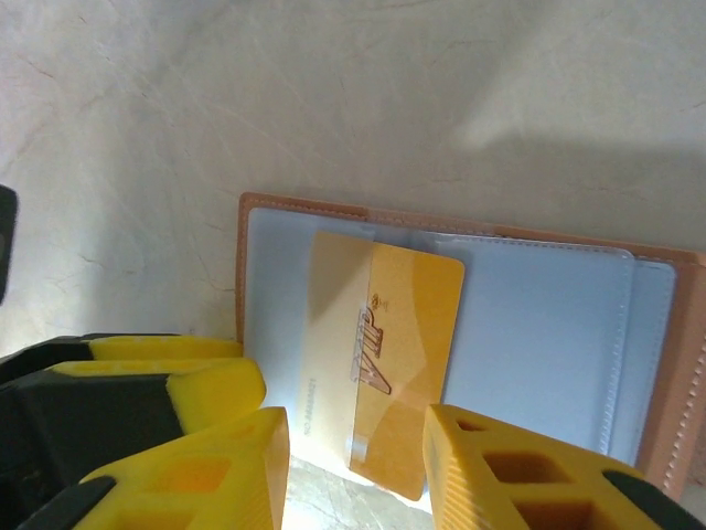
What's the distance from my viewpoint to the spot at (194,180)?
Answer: ~19.4 cm
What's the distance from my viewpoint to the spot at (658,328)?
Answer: ~11.1 cm
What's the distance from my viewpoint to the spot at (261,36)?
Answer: ~16.7 cm
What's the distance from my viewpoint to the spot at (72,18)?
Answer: ~22.1 cm
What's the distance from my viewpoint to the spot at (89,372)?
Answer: ~12.7 cm
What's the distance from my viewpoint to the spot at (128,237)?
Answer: ~22.2 cm
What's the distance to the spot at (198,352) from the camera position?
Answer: ~17.7 cm
